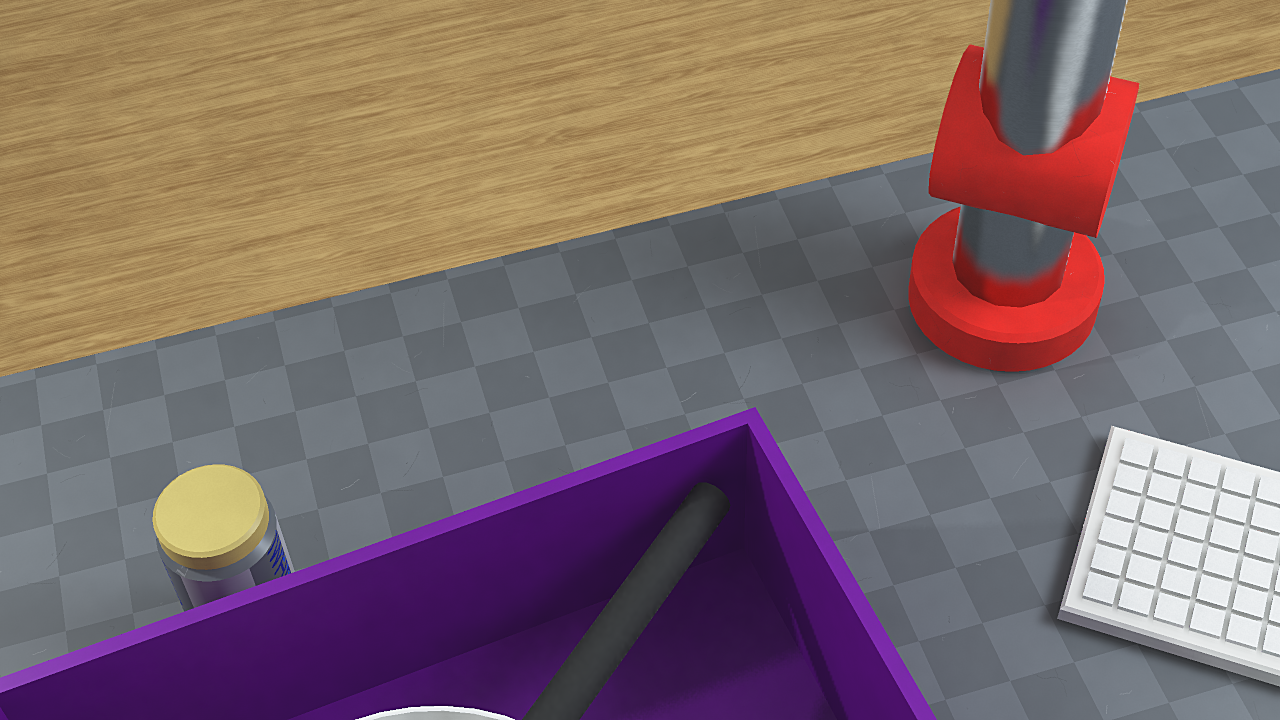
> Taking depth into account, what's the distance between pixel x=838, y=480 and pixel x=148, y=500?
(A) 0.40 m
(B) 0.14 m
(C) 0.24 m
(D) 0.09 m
A
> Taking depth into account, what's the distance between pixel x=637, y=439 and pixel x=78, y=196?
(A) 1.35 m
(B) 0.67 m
A
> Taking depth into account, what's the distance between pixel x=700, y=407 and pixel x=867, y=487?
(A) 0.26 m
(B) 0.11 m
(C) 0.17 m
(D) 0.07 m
B
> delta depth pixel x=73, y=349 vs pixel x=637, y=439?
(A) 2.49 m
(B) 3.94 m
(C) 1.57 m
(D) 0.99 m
D
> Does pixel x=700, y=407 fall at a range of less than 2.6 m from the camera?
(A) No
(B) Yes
B
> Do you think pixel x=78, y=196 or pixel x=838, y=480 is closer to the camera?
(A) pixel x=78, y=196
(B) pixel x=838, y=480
B
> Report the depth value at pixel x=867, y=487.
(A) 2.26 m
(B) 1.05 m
B
